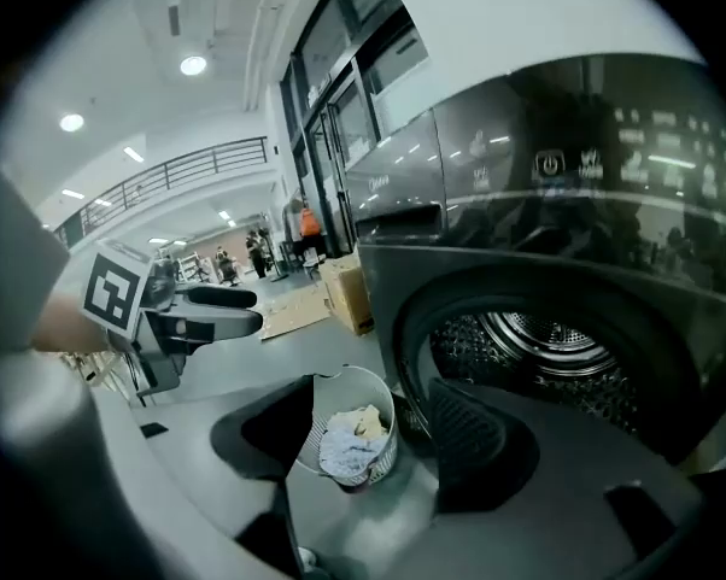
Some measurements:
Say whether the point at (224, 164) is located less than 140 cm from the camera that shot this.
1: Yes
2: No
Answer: 2
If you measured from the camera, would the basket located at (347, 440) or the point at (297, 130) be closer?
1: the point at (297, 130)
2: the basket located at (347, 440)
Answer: 2
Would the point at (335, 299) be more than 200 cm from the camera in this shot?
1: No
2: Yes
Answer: 1
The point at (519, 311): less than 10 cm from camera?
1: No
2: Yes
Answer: 1
